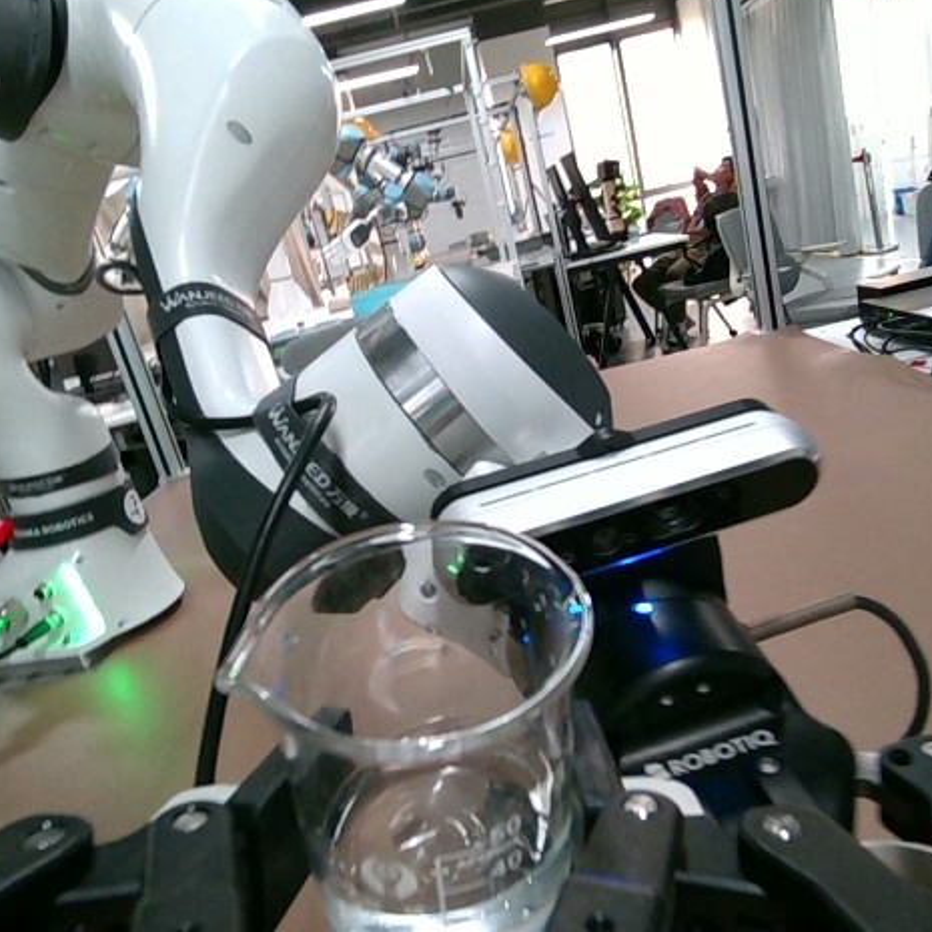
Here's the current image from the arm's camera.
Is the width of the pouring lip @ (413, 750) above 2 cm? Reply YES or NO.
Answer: YES
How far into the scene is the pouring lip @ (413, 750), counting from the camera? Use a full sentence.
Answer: The camera sees the pouring lip @ (413, 750) at a depth of 10.8 cm.
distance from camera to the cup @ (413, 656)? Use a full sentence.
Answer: The cup @ (413, 656) sits 14.7 cm from the camera.
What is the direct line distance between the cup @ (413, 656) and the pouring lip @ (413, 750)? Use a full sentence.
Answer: The estimated distance from the pouring lip @ (413, 750) to the cup @ (413, 656) is 3.8 cm.
